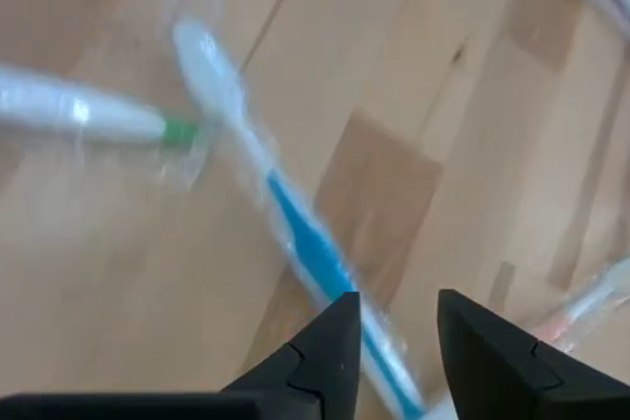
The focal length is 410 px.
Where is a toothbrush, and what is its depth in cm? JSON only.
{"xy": [13, 96], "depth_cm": 11.8}
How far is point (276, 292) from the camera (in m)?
0.15
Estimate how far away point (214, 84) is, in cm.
13.5
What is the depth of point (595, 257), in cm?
20.9
